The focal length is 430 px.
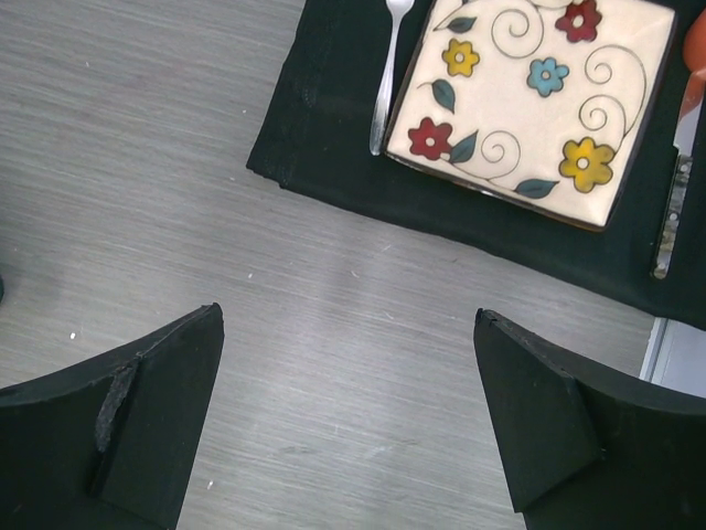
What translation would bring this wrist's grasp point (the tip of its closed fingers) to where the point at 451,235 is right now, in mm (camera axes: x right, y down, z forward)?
(90, -44, 239)

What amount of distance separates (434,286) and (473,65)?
203 millimetres

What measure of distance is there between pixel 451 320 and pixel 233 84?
11.77 inches

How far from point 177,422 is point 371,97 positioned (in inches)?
13.72

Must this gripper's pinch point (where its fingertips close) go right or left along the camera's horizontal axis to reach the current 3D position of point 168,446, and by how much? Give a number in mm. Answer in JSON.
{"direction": "left", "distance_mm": 43}

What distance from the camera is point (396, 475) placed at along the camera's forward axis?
39.4cm

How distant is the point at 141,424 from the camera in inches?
3.64

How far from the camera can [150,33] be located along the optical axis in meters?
0.402

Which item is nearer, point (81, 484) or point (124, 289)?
point (81, 484)

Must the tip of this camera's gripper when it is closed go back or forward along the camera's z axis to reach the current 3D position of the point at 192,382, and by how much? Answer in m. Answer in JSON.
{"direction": "back", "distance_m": 0.029}

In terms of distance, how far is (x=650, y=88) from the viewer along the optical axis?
1.271 feet

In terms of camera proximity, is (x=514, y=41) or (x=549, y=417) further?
(x=514, y=41)

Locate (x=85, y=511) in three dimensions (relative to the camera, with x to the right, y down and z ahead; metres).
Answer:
(-0.049, 0.045, 0.078)

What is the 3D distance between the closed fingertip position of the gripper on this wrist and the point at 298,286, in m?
0.252

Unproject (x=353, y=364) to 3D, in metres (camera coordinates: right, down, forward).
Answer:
(-0.001, 0.092, 0.396)

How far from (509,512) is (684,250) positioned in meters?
0.289

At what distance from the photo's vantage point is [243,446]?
0.393m

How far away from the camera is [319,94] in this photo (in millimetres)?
393

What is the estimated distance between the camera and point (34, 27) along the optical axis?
15.81 inches

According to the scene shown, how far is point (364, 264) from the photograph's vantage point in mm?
398

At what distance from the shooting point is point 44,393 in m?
0.070

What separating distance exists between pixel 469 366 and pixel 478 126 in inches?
8.56

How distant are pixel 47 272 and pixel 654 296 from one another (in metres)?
0.558

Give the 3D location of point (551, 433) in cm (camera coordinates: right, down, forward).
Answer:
(4.2, 3.6, 9.2)
